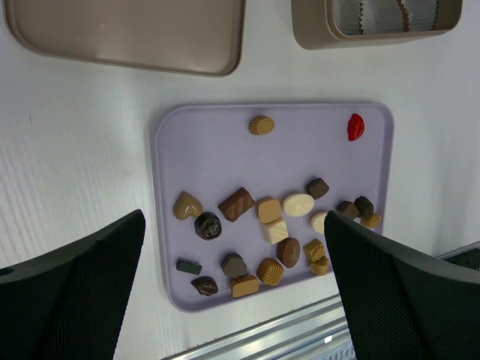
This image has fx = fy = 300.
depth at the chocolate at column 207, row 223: 0.299 m.
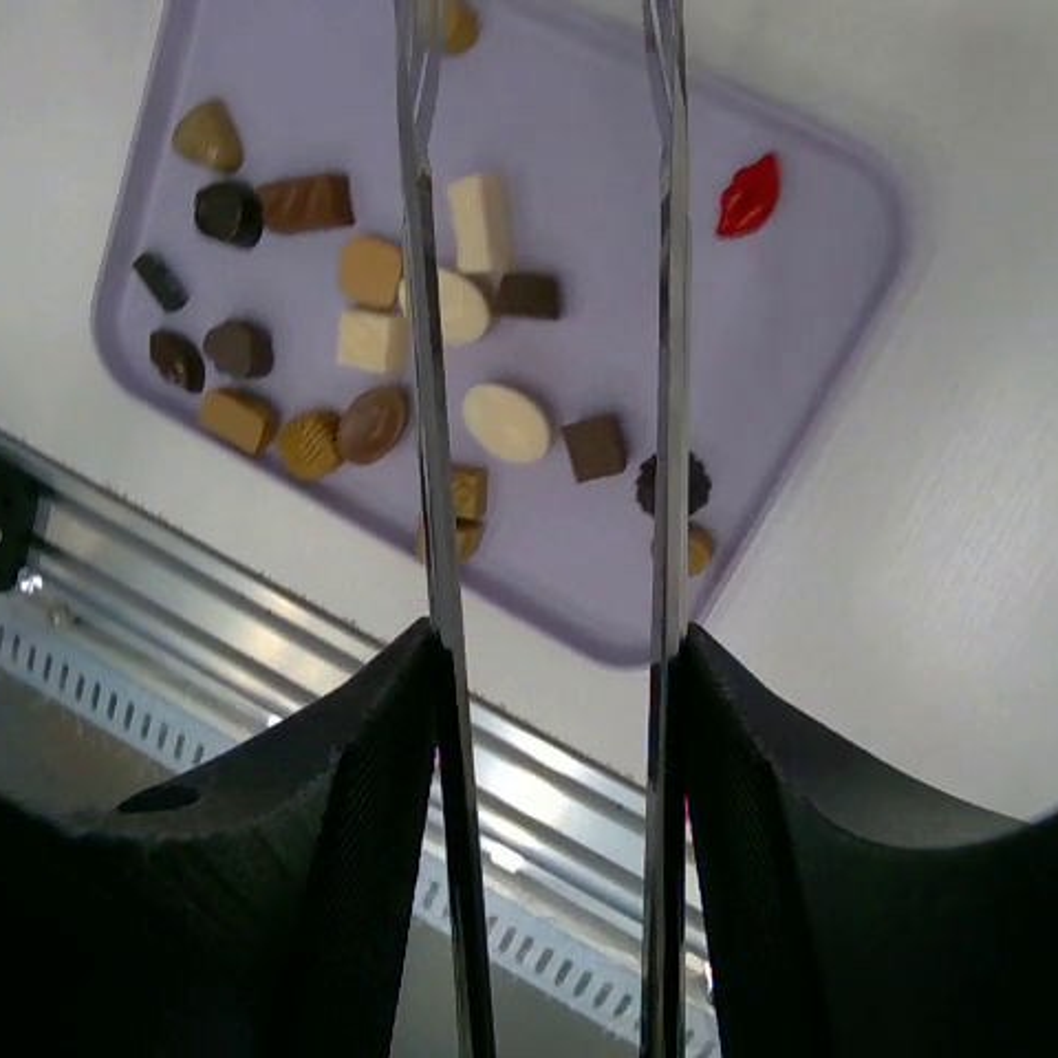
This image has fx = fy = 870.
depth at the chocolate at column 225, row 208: 0.353 m.
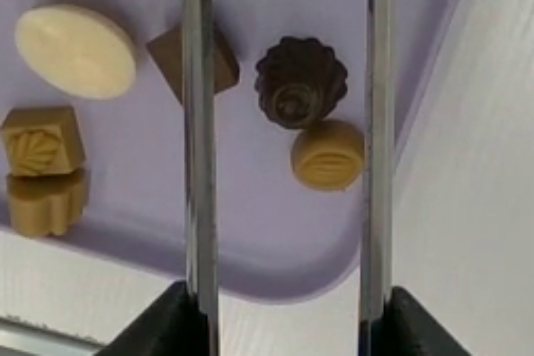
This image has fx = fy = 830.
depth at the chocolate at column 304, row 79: 0.255 m.
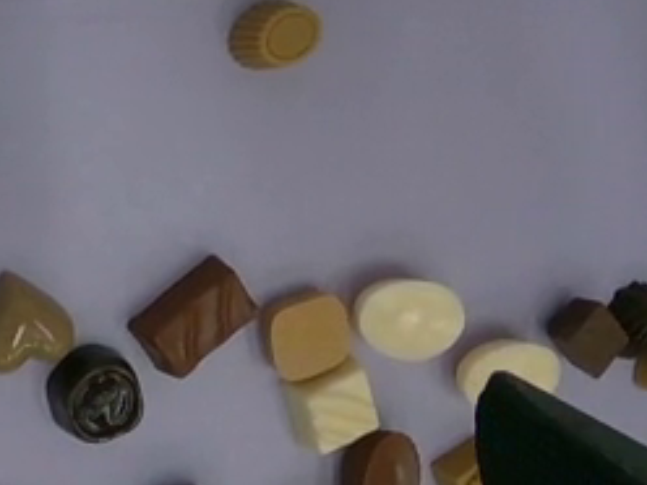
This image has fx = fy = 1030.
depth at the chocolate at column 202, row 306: 0.303 m.
